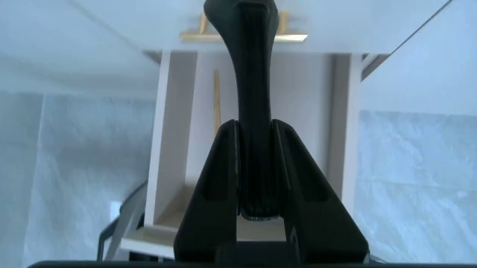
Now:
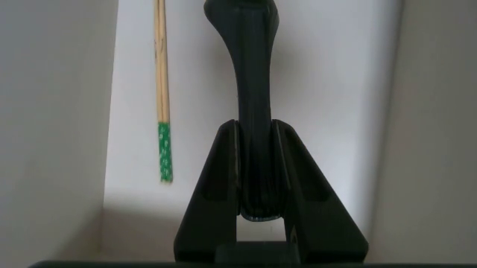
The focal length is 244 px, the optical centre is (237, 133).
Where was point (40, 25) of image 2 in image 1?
[175, 98]
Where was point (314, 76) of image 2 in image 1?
[297, 114]
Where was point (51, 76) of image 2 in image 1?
[176, 118]
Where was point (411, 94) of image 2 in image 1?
[337, 123]
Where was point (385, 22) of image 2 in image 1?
[330, 88]
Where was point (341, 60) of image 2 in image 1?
[310, 106]
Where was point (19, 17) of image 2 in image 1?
[171, 96]
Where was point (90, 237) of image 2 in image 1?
[180, 201]
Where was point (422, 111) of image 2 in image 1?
[340, 131]
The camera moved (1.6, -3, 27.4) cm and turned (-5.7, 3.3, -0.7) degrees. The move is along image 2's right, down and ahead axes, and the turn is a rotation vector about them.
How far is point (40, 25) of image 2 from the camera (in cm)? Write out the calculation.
In image 1: (175, 98)
Lens distortion: small
Corrected for the turn = (175, 98) rotated by (5.7, -3.3, 0.7) degrees = (159, 71)
Disparity in x = 159 − 40 = 119 px
Pixels from centre = 159 − 237 = -78 px
Depth = (focal length × move right − pixels from centre × move ahead) ÷ disparity = (244 × 1.6 − (-78) × 27.4) ÷ 119 = (390.4 − (-2137.2)) ÷ 119 = 2527.6 ÷ 119 = 21.2 cm
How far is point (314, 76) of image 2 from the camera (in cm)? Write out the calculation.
In image 1: (297, 114)
Lens distortion: small
Corrected for the turn = (297, 114) rotated by (5.7, -3.3, 0.7) degrees = (283, 90)
Disparity in x = 283 − 314 = -31 px
Pixels from centre = 283 − 237 = 46 px
Depth = (focal length × move right − pixels from centre × move ahead) ÷ disparity = (244 × 1.6 − 46 × 27.4) ÷ (-31) = (390.4 − 1260.4) ÷ (-31) = -870 ÷ (-31) = 28.1 cm
